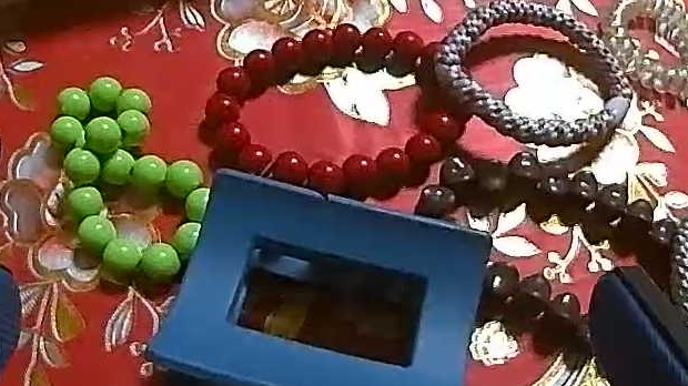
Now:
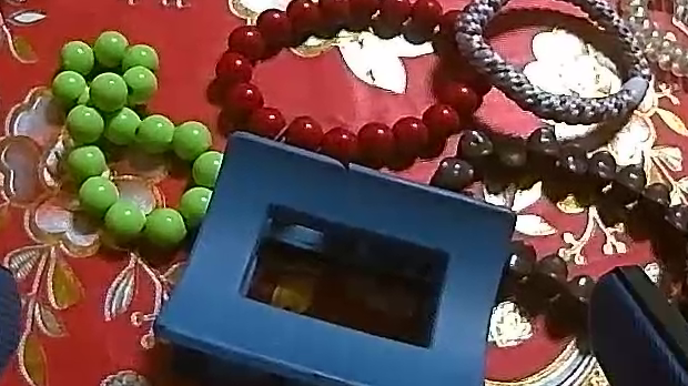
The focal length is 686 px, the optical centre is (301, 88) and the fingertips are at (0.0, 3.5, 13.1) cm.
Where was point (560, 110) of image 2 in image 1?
[540, 133]
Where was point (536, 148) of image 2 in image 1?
[517, 171]
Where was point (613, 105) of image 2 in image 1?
[593, 126]
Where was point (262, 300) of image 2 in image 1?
[253, 327]
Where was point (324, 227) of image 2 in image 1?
[309, 257]
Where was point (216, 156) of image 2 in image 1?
[205, 193]
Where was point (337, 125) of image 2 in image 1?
[322, 159]
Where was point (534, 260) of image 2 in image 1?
[517, 280]
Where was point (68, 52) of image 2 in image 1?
[64, 98]
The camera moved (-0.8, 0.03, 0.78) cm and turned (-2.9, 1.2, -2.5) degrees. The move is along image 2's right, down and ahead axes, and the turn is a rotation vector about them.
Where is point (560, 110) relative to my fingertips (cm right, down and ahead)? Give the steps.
In image 1: (540, 133)
Lens distortion: too large to triangulate
Estimated depth ≈ 17.0 cm
Right of the camera ≈ 6.8 cm
Down from the camera ≈ 0.6 cm
From the fingertips = (right, down, depth) - fingertips = (6.8, 0.6, 17.0) - (0.0, 3.5, 13.1) = (6.8, -2.9, 3.9) cm
Between the fingers? no
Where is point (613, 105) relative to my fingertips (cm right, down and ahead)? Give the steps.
In image 1: (593, 126)
Lens distortion: too large to triangulate
Estimated depth ≈ 17.3 cm
Right of the camera ≈ 8.5 cm
Down from the camera ≈ 0.5 cm
From the fingertips = (right, down, depth) - fingertips = (8.5, 0.5, 17.3) - (0.0, 3.5, 13.1) = (8.5, -3.0, 4.2) cm
Between the fingers? no
